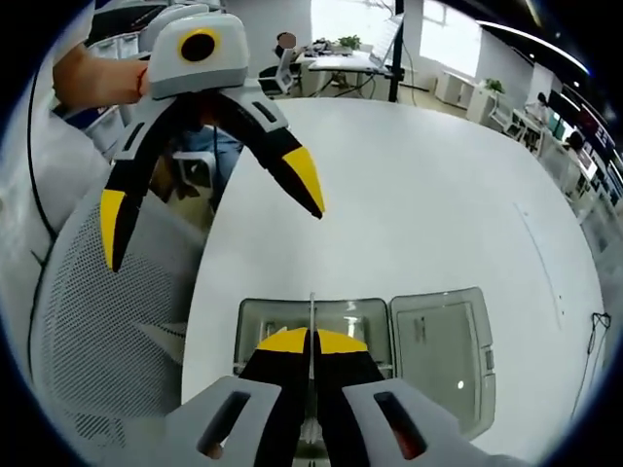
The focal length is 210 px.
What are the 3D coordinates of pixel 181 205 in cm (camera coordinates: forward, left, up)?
(124.8, 93.4, 23.2)

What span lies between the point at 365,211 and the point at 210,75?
0.230 meters

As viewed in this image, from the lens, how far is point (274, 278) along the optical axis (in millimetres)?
212

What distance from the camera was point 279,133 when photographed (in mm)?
130

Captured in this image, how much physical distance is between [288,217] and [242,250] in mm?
71

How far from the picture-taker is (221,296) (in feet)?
0.657

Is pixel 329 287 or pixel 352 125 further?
pixel 352 125

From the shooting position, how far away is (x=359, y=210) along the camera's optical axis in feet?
0.860

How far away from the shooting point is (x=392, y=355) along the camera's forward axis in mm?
128

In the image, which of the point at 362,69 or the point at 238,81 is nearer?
the point at 238,81

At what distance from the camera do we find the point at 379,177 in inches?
11.85

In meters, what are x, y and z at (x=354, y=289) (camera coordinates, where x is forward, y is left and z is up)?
(0.202, -0.043, -0.052)

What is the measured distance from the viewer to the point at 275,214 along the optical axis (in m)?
0.263

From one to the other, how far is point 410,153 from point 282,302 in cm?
35.9

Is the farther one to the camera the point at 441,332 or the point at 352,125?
the point at 352,125

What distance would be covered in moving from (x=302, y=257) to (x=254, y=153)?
124 mm

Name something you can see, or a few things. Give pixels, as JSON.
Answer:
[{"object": "box tray", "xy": [268, 322]}, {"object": "mesh chair", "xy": [106, 331]}, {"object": "thin clear divider", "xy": [311, 310]}]

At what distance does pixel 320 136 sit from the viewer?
0.378m
